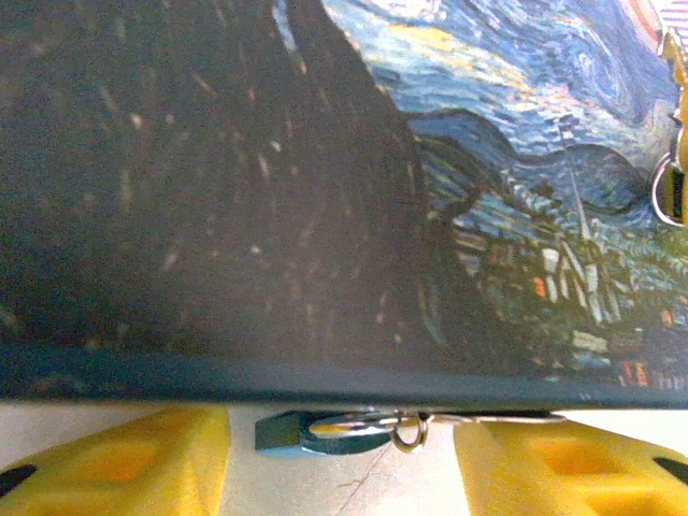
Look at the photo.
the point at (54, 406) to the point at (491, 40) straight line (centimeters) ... 10.6
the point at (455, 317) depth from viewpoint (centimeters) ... 4.5
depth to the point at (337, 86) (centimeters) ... 4.6
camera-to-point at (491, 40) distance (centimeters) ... 6.8
